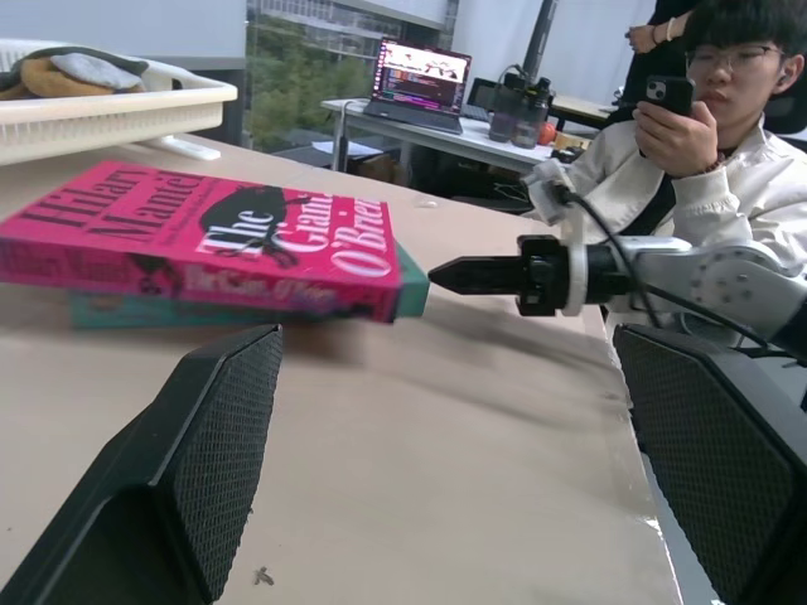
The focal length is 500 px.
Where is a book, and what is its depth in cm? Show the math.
Position in the image: (202, 241)
Edges: (11, 217), (395, 257)
Apparent span = √((395 − 11)² + (257 − 217)²) = 386 px
Real span ≈ 22.9 cm
Depth = focal length × real span / apparent span = 500 × 22.9 / 386 = 29.7 cm
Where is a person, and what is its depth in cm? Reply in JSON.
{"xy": [706, 140], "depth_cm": 77.4}
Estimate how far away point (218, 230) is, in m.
0.32
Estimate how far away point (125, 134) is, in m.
0.47
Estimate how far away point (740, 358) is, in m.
0.07
